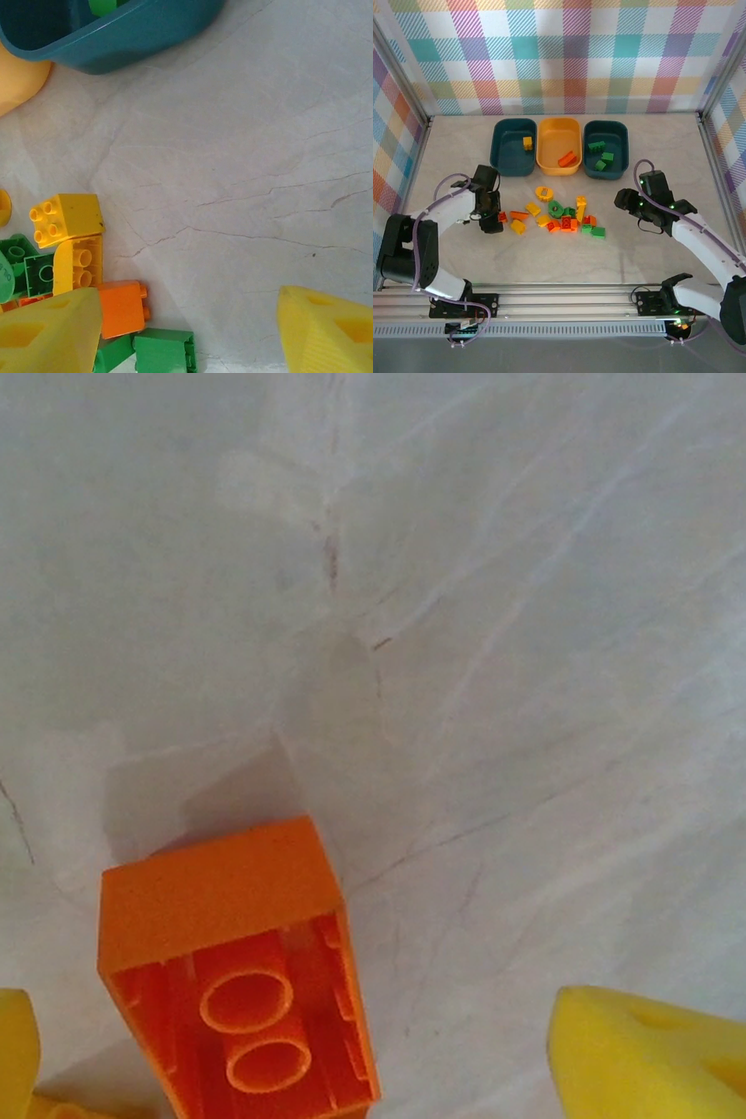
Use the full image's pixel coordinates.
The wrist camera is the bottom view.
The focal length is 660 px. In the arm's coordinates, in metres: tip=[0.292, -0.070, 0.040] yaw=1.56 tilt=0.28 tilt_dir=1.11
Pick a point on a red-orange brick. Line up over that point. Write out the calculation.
Red-orange brick: pixel (221, 925)
Going straight down, the gripper lands at: (289, 1013)
Error right in the picture ≈ -0.008 m
Error up in the picture ≈ 0.018 m
Picture right, in the arm's axes = (cos(yaw), sin(yaw)) = (cos(1.56), sin(1.56)) = (0.011, 1.000)
Picture up, in the arm's axes = (-sin(yaw), cos(yaw)) = (-1.000, 0.011)
Move = error right · picture right + error up · picture up = -0.008 · (0.011, 1.000) + 0.018 · (-1.000, 0.011) = (-0.018, -0.008) m
Goal = tip + move = (0.292, -0.070) + (-0.018, -0.008) = (0.274, -0.078) m
Distance to move = √((-0.018)² + (-0.008)²) = 0.01970 m
Lined up to begin with (within 0.02 m)? 0.01970 < 0.02, so yes
